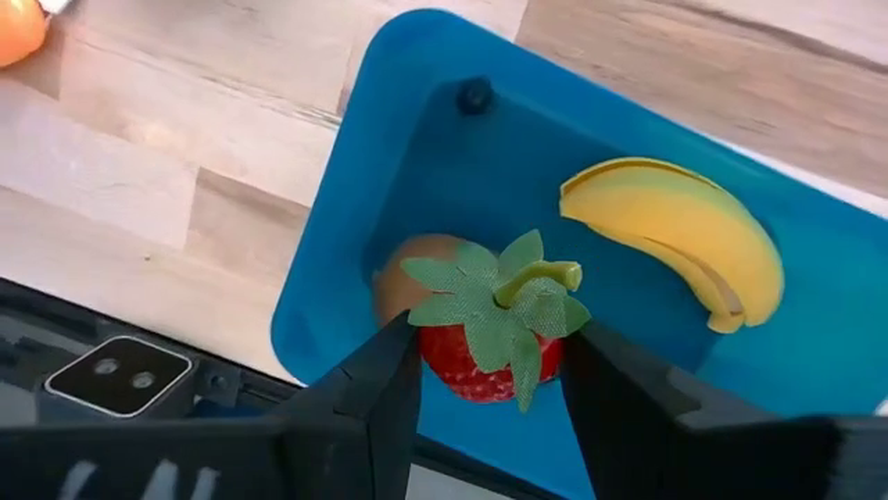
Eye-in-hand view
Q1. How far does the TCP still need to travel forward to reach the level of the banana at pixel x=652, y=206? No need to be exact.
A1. The forward distance from the fingertips along the tool axis to the banana is 60 mm.

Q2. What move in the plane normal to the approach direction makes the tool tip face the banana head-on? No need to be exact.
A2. Pointing the fingers straight at the banana calls for a shift of 61 mm right and 14 mm up.

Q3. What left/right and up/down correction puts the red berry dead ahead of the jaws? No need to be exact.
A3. In its own frame, the gripper should go toward the red berry by 4 mm left and 4 mm down.

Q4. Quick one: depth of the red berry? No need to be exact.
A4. Along the camera's viewing axis, the red berry is 93 mm out.

